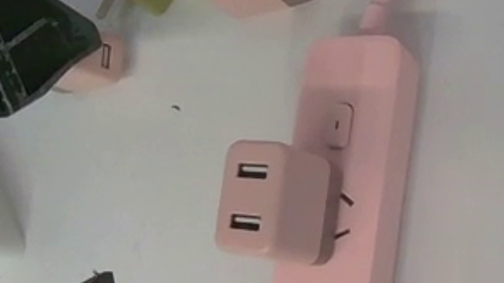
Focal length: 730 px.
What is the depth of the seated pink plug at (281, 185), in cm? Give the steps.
True size ~ 3.9 cm
Edge pixels: (271, 259), (287, 145)
Size in pixels = sqrt((287 - 271)**2 + (259 - 145)**2) = 115 px
Distance from the camera = focal length * true size / size in pixels = 730 * 3.9 / 115 = 24.8 cm
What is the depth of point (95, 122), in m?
0.38
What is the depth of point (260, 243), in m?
0.25
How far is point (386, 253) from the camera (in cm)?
29.0
